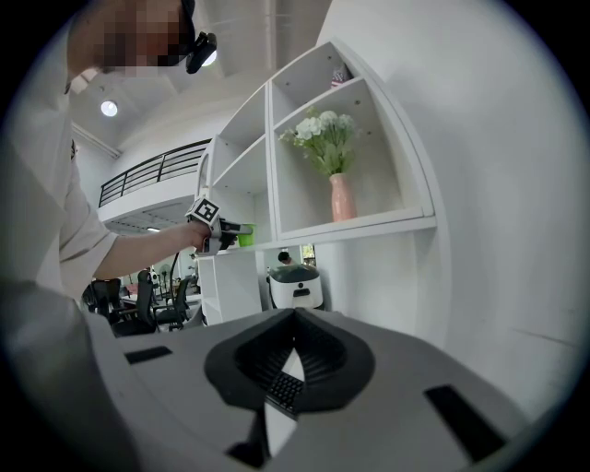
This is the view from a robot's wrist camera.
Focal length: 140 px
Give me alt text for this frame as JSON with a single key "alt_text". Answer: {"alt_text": "Fisheye view of a person holding a gripper device up to a white shelf unit with a vase of flowers on it"}
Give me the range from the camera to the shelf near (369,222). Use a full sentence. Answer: From where the picture was taken, the shelf near (369,222) is about 19.1 centimetres away.
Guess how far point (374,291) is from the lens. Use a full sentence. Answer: The z-distance from the camera to point (374,291) is 62.8 centimetres.
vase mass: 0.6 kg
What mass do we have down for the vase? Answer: The vase's mass is listed as 0.6 kg.
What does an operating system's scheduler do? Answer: It decides which process or thread gets to run on the CPU and when.
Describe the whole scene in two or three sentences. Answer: A person on the left, face pixelated, holds a gripper device near a bright green object by a white shelf unit. A pink vase with pale flowers stands on the shelf, and a white machine with a dark top sits further back. Black office chairs and a balcony with dark railings are visible behind, and the gripper's own grey body and black jaws fill the bottom of the frame.
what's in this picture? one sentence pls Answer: A fisheye shot of a person in a white top reaching toward a white shelf unit with a handheld gripper that has a black-and-white marker on it.
